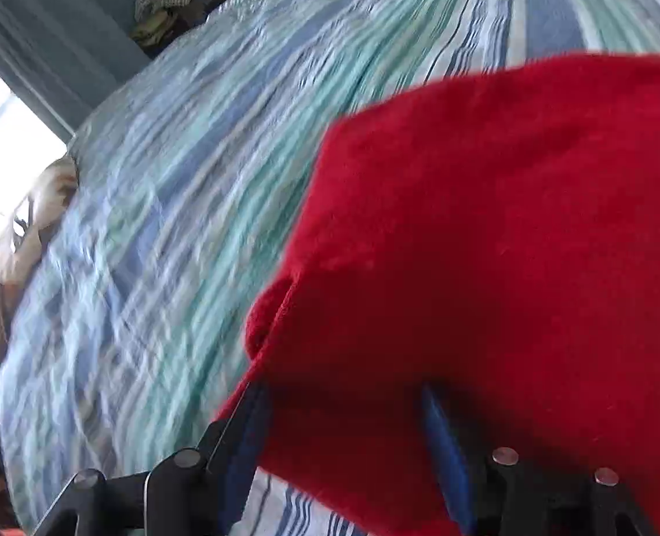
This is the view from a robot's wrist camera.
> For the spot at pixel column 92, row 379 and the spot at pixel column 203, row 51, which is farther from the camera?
The spot at pixel column 203, row 51 is more distant.
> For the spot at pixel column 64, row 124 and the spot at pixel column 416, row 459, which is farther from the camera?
The spot at pixel column 64, row 124 is more distant.
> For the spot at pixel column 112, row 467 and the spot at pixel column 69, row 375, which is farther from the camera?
The spot at pixel column 69, row 375 is more distant.
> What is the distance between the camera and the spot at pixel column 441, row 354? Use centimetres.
Estimated at 11.2 centimetres.
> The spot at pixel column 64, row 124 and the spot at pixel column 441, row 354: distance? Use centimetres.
About 198.5 centimetres, straight-line.
